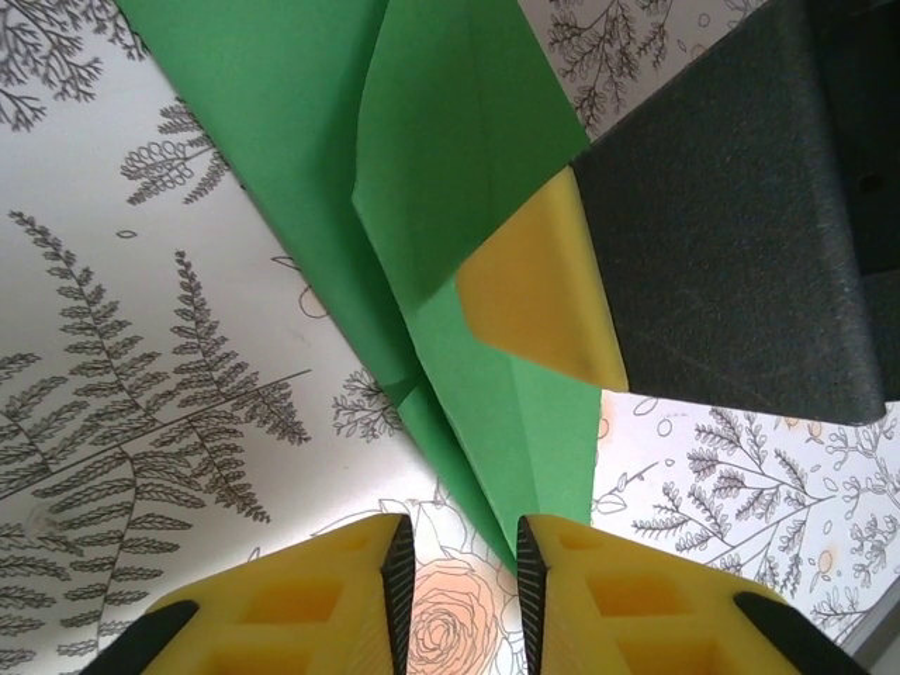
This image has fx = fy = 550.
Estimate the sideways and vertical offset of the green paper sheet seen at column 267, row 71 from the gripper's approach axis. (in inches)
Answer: Aligning the claw with the green paper sheet seen at column 267, row 71 in gripper coordinates takes 1.8 in left and 2.9 in up.
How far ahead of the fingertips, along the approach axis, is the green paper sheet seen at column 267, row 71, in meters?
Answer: The green paper sheet seen at column 267, row 71 is 0.068 m ahead.
